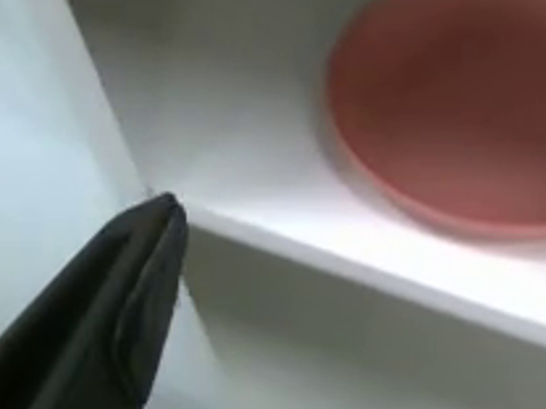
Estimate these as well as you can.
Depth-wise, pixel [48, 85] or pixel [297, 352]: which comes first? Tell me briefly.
The closer one is pixel [48, 85].
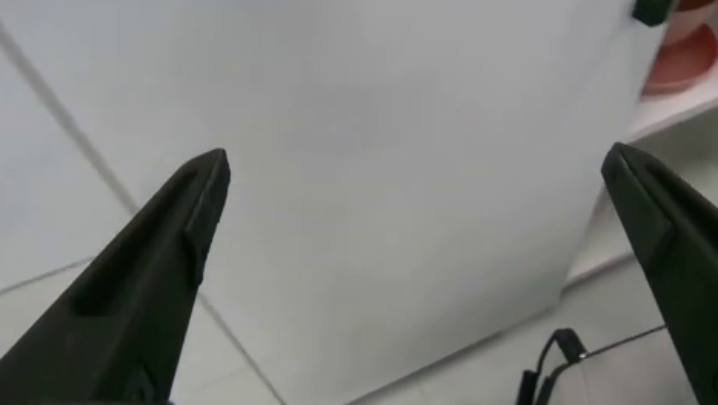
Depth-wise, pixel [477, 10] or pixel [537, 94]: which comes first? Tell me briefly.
The closer one is pixel [477, 10].
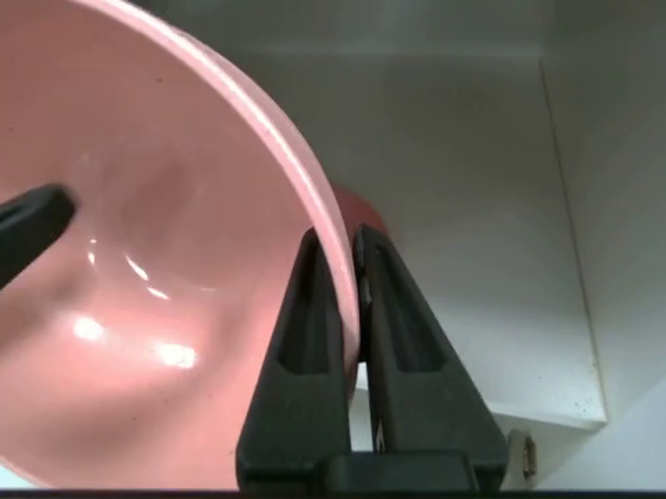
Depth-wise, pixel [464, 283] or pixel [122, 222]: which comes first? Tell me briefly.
The closer one is pixel [122, 222].
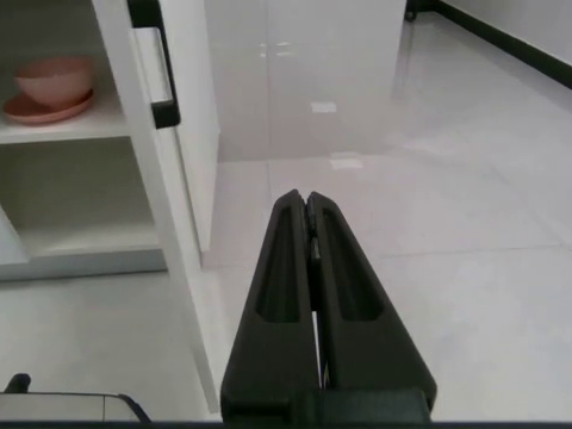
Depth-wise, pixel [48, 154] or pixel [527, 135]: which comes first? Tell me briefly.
The closer one is pixel [48, 154].
